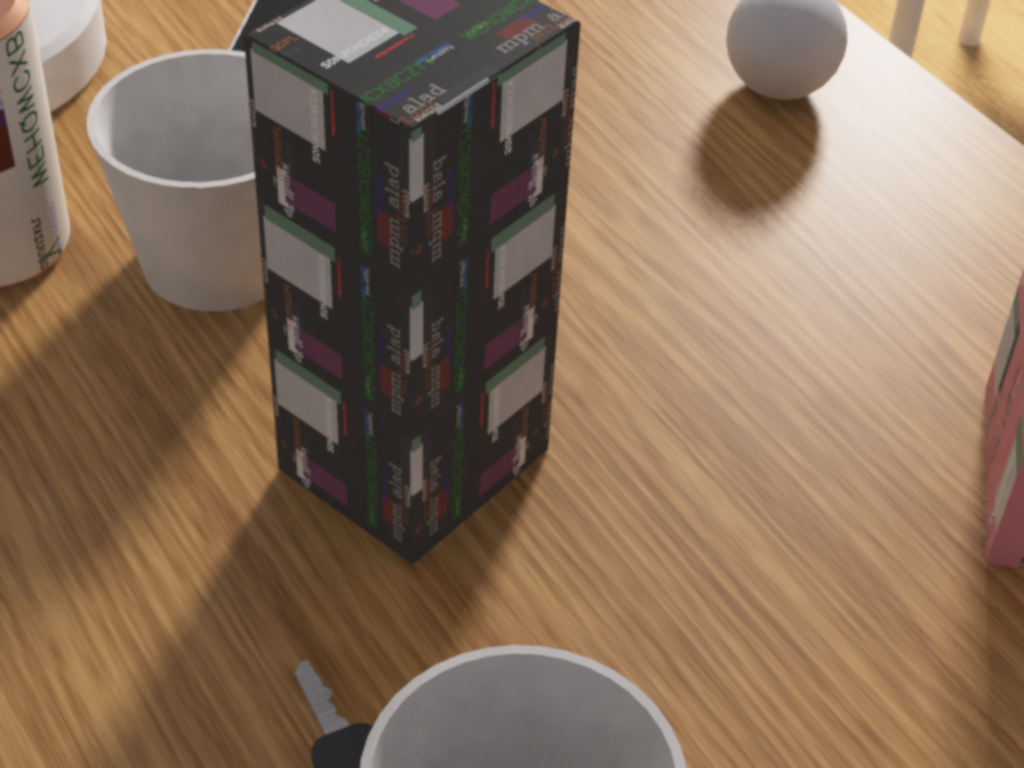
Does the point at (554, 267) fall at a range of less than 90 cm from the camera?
yep
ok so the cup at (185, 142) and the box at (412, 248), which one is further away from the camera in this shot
cup
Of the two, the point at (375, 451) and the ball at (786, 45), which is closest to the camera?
point at (375, 451)
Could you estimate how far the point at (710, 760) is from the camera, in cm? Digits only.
59.5
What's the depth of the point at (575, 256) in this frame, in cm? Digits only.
77.3
